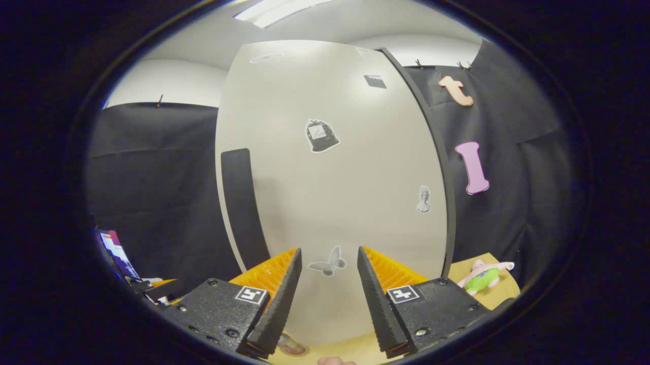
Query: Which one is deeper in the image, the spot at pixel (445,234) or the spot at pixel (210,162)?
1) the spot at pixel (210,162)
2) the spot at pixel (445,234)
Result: 1)
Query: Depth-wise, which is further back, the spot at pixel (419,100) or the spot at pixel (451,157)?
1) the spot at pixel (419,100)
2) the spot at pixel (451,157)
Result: 2)
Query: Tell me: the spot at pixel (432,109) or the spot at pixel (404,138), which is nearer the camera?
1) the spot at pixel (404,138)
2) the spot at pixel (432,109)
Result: 1)
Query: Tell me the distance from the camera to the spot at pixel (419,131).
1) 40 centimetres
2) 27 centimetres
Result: 2)
